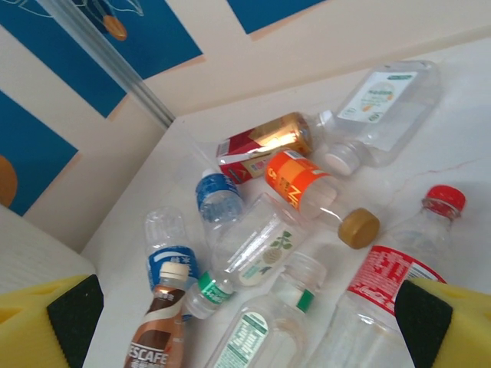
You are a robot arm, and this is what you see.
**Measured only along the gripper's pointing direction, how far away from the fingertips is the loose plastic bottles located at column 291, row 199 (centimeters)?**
23.8

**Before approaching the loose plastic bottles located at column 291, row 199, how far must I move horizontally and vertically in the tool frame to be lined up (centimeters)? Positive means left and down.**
(-5.2, 10.3)

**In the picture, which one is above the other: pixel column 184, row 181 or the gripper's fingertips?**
pixel column 184, row 181

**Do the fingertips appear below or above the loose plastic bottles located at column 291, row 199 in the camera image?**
below

